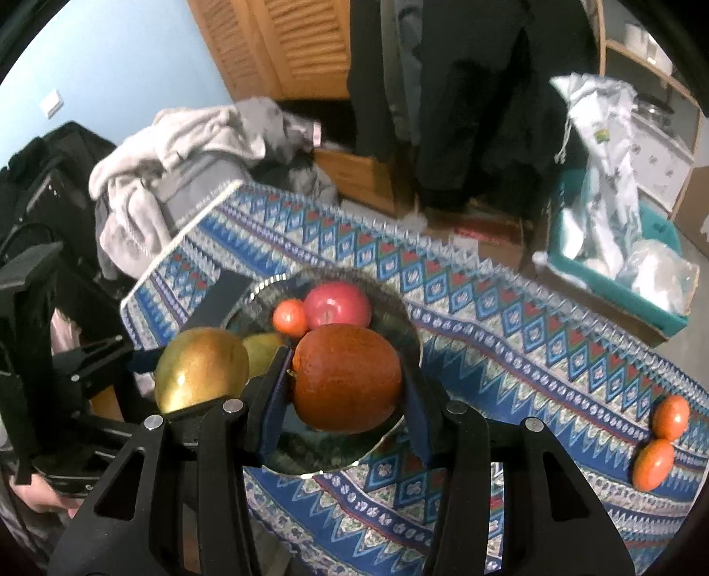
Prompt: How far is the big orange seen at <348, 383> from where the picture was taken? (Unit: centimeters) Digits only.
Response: 8.9

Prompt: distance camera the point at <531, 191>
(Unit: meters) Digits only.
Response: 0.441

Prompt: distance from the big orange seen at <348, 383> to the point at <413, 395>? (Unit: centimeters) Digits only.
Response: 2.3

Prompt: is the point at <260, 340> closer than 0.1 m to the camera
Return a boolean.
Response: False

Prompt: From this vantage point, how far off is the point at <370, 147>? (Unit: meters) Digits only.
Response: 0.571

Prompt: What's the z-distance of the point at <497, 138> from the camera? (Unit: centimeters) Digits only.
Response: 42.2

